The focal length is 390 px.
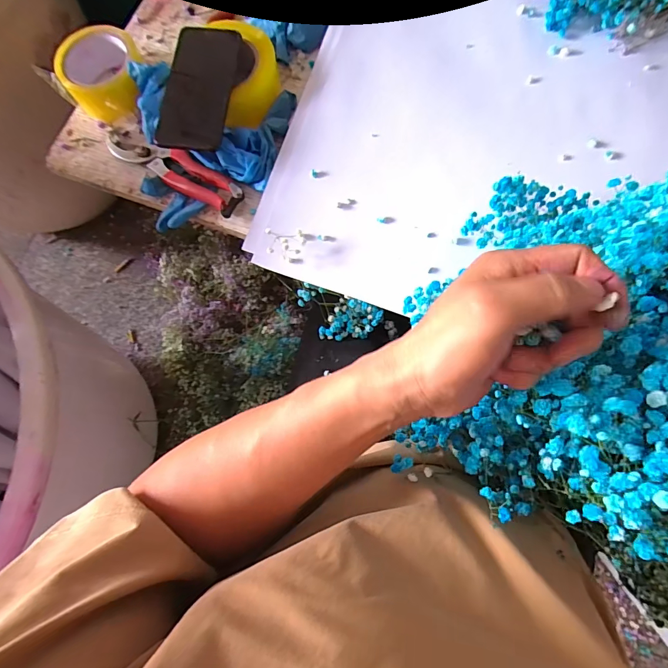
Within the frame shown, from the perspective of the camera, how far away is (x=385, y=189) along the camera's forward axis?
472 mm

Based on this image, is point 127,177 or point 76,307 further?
point 76,307

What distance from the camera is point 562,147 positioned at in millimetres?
476

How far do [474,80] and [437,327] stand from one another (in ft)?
1.504

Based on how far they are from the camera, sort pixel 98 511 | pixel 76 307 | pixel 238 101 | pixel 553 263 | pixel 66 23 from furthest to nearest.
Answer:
pixel 76 307
pixel 66 23
pixel 238 101
pixel 98 511
pixel 553 263

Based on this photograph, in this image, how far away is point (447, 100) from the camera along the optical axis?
0.498 meters

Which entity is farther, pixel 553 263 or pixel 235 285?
pixel 235 285

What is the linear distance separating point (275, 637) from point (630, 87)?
0.673m

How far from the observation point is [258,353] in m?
0.987

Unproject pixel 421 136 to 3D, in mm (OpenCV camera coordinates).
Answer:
(108, -243, 487)

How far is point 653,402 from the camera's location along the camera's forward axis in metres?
0.223

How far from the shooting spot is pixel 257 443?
0.811 feet

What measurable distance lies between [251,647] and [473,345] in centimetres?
16.3

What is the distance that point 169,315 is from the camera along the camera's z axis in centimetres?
105.4

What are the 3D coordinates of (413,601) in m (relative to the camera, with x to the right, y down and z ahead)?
(0.042, 0.139, 0.201)

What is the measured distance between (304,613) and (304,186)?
1.389 ft

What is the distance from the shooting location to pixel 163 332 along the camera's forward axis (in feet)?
3.482

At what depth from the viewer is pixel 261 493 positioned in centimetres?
25.3

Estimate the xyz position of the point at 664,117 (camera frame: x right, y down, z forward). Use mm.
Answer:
(402, -263, 476)

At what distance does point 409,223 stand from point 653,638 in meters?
1.140

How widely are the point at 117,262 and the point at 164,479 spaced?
112.0 centimetres

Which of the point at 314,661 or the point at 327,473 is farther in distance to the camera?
the point at 327,473

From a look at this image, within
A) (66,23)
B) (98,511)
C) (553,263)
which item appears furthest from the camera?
(66,23)
